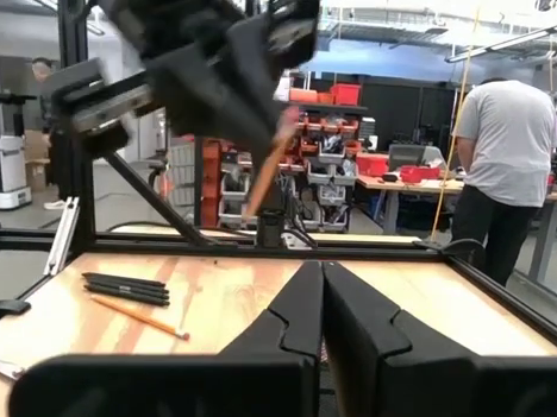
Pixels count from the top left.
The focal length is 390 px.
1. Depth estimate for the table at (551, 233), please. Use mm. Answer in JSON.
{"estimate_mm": 2575}
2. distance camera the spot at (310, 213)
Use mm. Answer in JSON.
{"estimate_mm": 2296}
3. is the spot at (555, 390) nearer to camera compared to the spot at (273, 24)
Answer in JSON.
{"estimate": true}
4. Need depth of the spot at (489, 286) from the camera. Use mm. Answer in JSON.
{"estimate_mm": 640}
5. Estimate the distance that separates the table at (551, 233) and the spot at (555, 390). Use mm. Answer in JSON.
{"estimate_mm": 3135}
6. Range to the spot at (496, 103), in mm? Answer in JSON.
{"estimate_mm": 1576}
